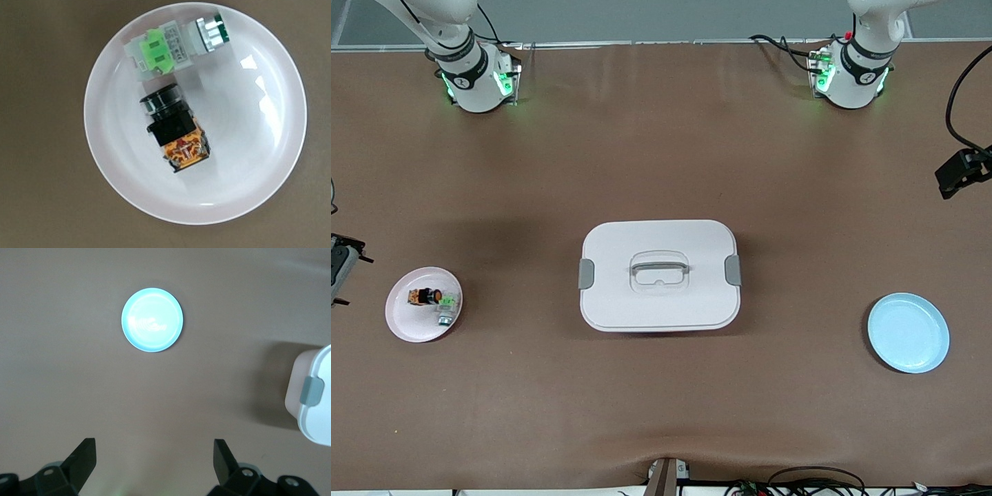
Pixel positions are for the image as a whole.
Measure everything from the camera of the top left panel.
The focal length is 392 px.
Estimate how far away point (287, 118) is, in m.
0.324
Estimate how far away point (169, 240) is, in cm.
35.4
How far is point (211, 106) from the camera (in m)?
0.334
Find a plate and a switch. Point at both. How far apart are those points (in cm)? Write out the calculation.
Plate: pixel (256, 134), depth ~ 33.2 cm
Switch: pixel (177, 46), depth ~ 30.4 cm
Gap in the image plane ~ 9.6 cm
Depth gap = 33.2 - 30.4 = 2.8 cm
Total distance = sqrt(gap in the image plane**2 + depth gap**2) = sqrt(9.6**2 + 2.8**2) = 10.0 cm
